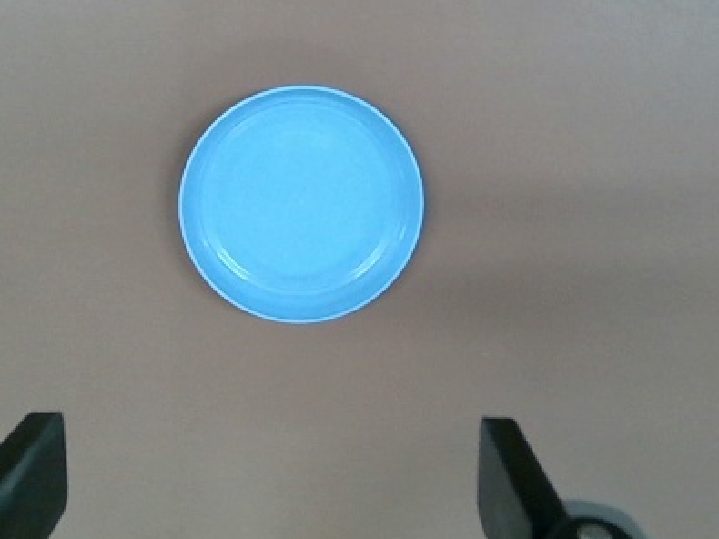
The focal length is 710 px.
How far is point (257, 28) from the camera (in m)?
0.560
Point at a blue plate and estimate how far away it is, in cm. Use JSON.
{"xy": [304, 203], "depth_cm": 58.6}
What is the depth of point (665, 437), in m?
0.661
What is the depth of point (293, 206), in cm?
58.6
